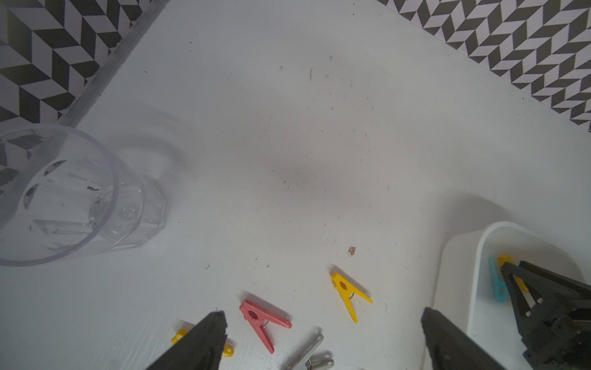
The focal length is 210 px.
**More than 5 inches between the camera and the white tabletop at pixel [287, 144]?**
Yes.

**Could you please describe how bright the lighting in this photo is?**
Rather dim and muted

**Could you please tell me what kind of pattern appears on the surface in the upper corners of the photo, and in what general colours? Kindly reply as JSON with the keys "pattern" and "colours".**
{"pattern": "geometric zigzag", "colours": ["dark grey", "white"]}

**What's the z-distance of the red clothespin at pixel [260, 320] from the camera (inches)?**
The depth is 8.5 inches.

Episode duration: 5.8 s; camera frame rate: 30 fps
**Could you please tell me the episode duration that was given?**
5.8 s

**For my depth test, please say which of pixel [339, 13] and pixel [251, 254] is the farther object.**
Pixel [339, 13] is the farther one.

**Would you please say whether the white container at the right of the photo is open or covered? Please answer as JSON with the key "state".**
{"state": "open"}

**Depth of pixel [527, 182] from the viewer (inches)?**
About 13.9 inches from the camera.

